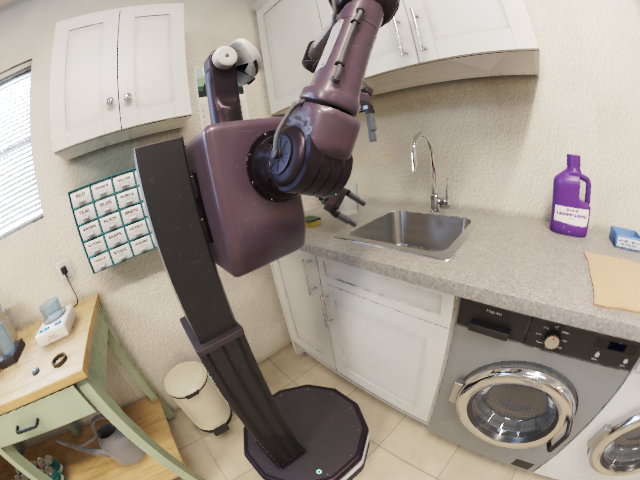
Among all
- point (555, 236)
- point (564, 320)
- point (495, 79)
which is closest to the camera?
point (564, 320)

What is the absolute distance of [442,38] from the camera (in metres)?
0.529

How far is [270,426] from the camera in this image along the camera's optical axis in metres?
0.574

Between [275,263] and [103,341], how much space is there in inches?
36.38

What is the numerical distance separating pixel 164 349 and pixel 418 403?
4.186 feet

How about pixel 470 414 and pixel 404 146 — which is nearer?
pixel 470 414

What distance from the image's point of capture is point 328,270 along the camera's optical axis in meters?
0.967

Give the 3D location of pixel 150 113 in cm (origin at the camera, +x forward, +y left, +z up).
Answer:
(72.2, 65.4, 48.8)

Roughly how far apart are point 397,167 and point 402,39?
670mm

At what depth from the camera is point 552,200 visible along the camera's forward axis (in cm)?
61.3

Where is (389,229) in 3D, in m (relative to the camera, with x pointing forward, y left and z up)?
(1.160, -0.331, 0.050)

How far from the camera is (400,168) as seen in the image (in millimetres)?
1195

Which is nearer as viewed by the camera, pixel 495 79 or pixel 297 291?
pixel 495 79

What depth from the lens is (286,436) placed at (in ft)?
2.050

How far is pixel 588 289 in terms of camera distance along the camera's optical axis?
1.090 ft

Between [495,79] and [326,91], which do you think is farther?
[495,79]

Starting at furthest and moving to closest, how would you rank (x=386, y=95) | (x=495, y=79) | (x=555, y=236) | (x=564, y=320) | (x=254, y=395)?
(x=386, y=95) → (x=495, y=79) → (x=555, y=236) → (x=254, y=395) → (x=564, y=320)

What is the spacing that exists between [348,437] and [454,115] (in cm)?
138.6

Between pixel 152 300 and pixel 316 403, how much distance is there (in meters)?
0.921

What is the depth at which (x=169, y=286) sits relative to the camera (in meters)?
1.085

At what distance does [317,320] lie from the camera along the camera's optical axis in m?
1.178

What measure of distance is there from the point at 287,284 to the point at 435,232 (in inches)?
30.47

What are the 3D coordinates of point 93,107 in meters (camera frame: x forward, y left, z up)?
(0.559, 0.842, 0.493)
